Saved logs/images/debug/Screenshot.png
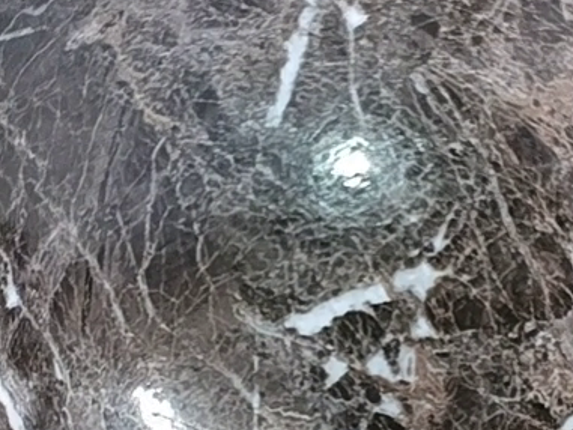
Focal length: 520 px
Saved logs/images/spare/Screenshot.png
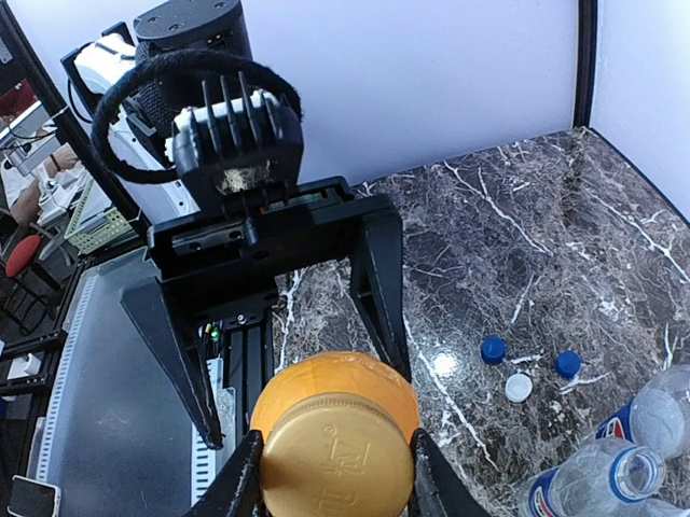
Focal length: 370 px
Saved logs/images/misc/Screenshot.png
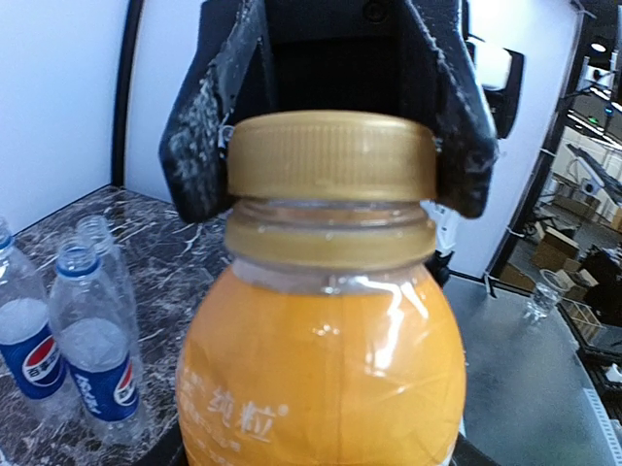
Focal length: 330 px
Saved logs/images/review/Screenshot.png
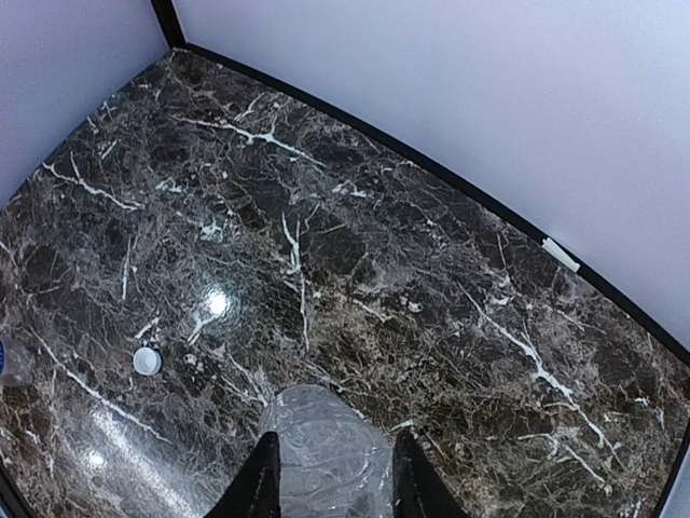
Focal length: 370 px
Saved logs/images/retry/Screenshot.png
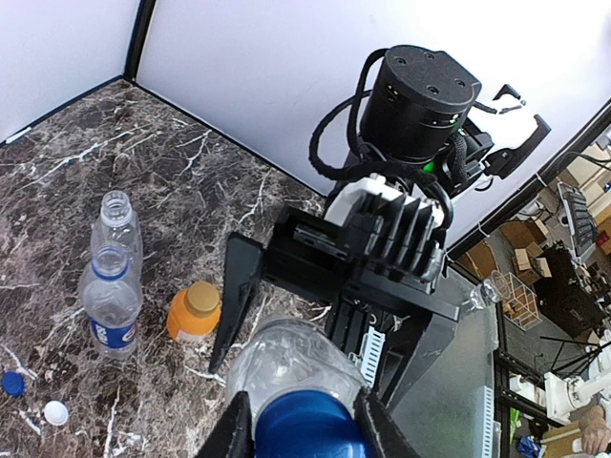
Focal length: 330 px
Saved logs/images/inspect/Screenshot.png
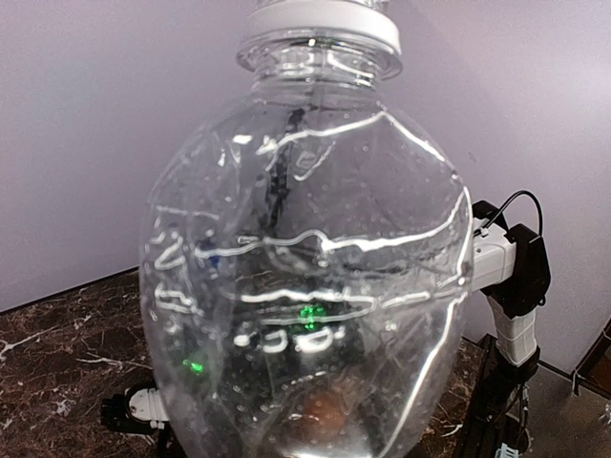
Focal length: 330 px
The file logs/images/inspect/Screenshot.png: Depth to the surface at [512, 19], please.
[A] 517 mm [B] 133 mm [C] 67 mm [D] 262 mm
[A] 517 mm
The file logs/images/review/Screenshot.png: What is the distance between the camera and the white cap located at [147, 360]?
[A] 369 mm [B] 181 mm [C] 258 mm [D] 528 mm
[A] 369 mm
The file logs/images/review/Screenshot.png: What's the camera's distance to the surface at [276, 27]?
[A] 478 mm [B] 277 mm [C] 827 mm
[A] 478 mm
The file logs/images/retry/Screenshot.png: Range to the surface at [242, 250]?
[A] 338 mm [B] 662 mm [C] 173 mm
[C] 173 mm
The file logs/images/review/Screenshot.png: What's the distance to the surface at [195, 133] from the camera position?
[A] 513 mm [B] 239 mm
[A] 513 mm
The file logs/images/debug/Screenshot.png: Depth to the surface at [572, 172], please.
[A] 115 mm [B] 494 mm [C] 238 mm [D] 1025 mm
[A] 115 mm
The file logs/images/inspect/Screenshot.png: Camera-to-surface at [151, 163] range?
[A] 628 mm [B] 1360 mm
[A] 628 mm
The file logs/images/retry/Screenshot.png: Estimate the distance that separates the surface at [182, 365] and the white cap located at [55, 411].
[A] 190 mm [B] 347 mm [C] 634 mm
[A] 190 mm
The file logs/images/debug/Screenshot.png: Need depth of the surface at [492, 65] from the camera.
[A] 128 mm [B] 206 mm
[A] 128 mm
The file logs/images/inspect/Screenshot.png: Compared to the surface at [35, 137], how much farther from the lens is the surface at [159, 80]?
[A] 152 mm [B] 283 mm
[A] 152 mm
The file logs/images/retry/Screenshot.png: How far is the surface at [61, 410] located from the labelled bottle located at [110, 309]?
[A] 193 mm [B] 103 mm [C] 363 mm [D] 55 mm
[A] 193 mm
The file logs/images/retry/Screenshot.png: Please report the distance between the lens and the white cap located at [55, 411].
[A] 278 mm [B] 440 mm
[A] 278 mm
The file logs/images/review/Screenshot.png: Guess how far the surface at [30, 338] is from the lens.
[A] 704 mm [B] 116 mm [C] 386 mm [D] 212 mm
[C] 386 mm
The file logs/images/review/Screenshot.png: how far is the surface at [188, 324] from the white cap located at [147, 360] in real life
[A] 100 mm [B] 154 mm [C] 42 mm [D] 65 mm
[D] 65 mm
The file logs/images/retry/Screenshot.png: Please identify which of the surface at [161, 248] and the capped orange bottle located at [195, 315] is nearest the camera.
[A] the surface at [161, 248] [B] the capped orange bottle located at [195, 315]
[B] the capped orange bottle located at [195, 315]
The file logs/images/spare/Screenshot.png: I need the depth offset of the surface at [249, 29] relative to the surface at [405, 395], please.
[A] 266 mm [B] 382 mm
[B] 382 mm
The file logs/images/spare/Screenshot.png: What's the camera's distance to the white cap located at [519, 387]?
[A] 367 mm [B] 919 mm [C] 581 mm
[A] 367 mm
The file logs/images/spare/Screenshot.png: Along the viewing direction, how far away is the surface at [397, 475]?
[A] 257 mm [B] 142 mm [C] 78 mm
[C] 78 mm
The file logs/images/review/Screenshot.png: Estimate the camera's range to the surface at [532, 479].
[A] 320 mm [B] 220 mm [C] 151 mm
[A] 320 mm
